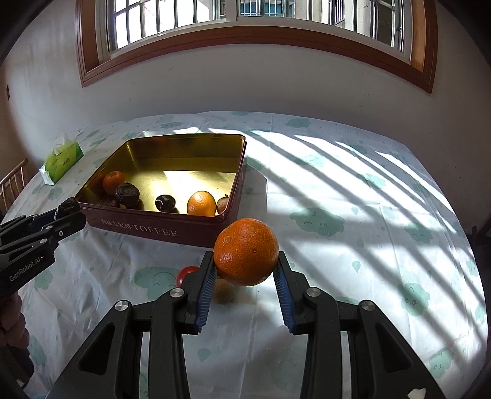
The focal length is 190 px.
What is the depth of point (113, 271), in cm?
17.4
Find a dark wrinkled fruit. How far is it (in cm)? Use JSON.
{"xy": [164, 203], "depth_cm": 22.3}
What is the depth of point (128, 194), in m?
0.228
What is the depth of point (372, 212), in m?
0.234
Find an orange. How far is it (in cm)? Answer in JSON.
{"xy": [246, 249], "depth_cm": 9.7}
